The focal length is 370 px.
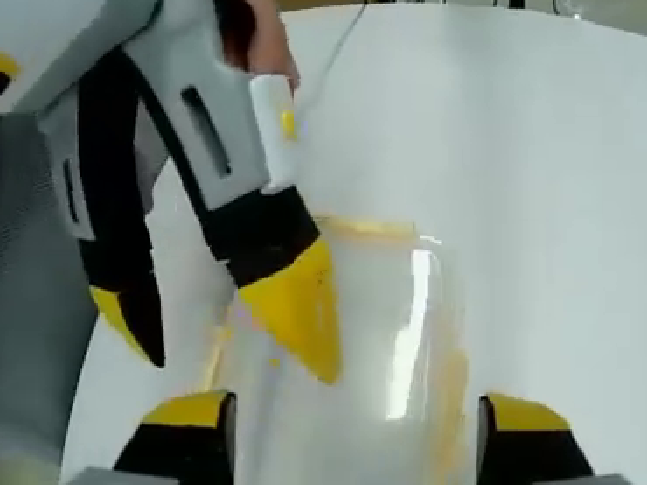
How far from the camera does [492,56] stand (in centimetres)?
34.2

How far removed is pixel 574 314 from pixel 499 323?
5.5cm

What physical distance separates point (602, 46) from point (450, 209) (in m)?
0.361

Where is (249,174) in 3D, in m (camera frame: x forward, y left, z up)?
(0.094, 0.019, 0.018)

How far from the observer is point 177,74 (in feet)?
0.287

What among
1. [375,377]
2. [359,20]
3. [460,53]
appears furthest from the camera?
[359,20]

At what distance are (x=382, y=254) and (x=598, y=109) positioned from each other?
27.7cm

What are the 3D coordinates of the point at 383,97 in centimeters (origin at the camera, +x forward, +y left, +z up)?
(33.4, -5.7, 14.0)

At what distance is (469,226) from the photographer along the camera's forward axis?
0.250 metres

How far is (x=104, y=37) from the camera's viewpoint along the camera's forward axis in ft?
0.252

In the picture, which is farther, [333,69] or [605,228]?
[333,69]

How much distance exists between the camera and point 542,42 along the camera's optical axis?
34.4 centimetres

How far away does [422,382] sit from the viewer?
0.675ft

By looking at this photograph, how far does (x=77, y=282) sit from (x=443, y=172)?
13.43 inches

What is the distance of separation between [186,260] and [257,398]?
0.417ft

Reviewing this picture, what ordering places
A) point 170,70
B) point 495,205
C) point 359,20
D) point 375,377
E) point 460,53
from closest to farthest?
1. point 170,70
2. point 375,377
3. point 495,205
4. point 460,53
5. point 359,20

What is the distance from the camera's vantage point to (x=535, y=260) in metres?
0.226

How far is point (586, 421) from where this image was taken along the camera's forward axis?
16.5 centimetres

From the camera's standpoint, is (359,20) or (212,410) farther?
(359,20)

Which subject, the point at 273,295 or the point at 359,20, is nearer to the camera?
the point at 273,295

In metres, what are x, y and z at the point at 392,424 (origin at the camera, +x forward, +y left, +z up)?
(0.197, -0.039, -0.108)

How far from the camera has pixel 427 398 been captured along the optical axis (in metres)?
0.200

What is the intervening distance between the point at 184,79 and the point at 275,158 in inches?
1.34
